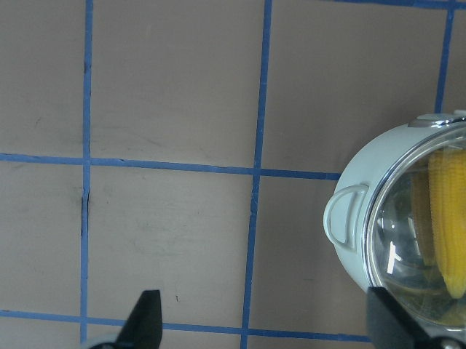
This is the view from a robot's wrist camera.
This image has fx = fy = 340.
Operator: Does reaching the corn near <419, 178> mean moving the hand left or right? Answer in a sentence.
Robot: Compared with the jaws, the corn near <419, 178> is off to the right.
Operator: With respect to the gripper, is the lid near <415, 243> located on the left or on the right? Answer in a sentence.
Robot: To center on the lid near <415, 243>, the arm must translate right.
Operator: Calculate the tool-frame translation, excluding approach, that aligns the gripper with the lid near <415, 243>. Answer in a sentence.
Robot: In the gripper's own frame, pointing the fingers straight at the lid near <415, 243> calls for a shift of 22.0 centimeters right and 5.9 centimeters down.
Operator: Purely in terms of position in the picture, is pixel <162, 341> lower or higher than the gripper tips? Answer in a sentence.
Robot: In the picture, pixel <162, 341> appears lower than the gripper tips.
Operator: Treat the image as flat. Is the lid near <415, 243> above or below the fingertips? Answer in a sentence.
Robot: The lid near <415, 243> appears above the fingertips in the image.
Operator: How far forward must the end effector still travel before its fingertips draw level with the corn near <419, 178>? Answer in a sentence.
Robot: Measured along the approach axis, the fingertips are short of the corn near <419, 178> by 26.5 centimeters.
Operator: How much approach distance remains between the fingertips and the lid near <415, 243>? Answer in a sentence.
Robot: Along where the gripper points, the separation between its tips and the lid near <415, 243> is 26.7 centimeters.
